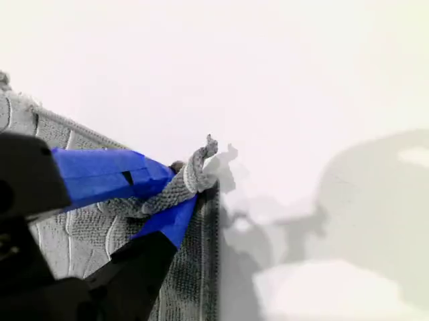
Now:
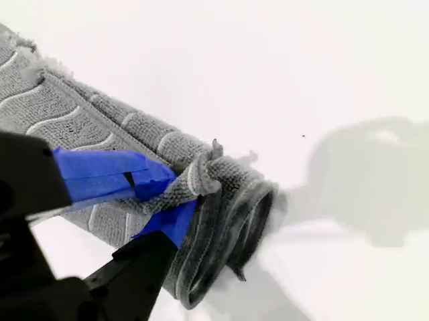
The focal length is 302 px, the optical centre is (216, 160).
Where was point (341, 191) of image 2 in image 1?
out of view
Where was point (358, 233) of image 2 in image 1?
out of view
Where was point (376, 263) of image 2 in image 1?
out of view
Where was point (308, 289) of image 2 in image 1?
out of view
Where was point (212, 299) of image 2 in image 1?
out of view
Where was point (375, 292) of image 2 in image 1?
out of view
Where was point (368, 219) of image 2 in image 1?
out of view
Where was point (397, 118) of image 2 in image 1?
out of view
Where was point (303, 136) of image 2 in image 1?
out of view
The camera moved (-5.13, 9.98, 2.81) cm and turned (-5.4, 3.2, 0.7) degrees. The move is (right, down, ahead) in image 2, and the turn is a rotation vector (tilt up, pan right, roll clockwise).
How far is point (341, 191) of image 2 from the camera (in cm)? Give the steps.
In image 1: out of view, so can't triangulate
Depth ≈ 15.3 cm
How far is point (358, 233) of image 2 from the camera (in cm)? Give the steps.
In image 1: out of view, so can't triangulate
Depth ≈ 15.7 cm
